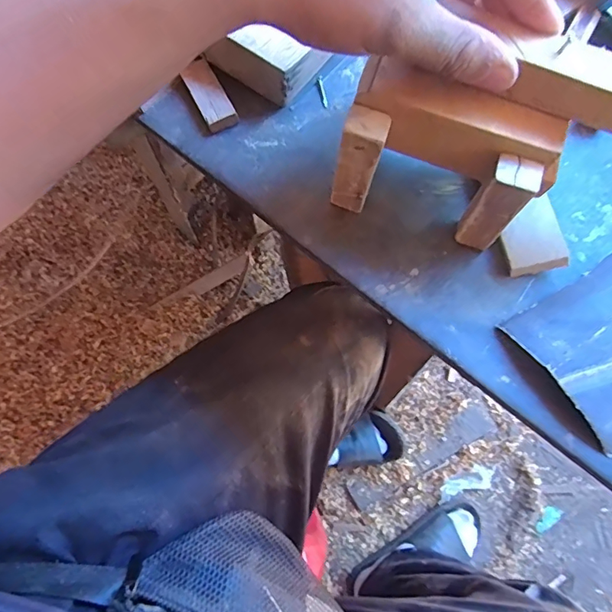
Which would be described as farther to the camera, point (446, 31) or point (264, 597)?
point (264, 597)

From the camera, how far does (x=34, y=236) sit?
103.0 centimetres

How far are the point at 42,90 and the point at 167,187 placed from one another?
2.106 feet

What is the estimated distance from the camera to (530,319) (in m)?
0.27

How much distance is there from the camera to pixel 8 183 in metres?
0.21

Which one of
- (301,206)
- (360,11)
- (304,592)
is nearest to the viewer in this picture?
(360,11)

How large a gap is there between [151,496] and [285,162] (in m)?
0.26

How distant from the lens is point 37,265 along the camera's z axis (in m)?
1.03

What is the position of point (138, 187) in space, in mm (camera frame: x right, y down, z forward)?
(-357, -251, 1008)

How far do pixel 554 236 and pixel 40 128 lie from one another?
0.887 ft

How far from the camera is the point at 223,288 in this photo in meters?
0.99

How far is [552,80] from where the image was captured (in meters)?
0.22

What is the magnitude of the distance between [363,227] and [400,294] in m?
0.05

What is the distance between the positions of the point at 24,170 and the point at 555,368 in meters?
0.28

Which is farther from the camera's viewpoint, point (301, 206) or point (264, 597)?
point (264, 597)

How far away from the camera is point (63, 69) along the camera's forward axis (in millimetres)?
182

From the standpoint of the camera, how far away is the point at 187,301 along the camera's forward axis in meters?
0.99

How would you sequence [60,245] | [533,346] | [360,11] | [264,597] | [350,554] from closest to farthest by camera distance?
[360,11]
[533,346]
[264,597]
[350,554]
[60,245]

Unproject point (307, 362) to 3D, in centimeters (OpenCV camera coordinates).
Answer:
(0.1, 5.4, 44.6)

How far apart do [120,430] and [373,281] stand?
0.25 m

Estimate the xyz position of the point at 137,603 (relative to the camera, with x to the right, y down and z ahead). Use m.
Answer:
(-0.112, 0.197, 0.315)

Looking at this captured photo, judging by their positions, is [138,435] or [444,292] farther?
[138,435]

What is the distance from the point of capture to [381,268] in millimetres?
289
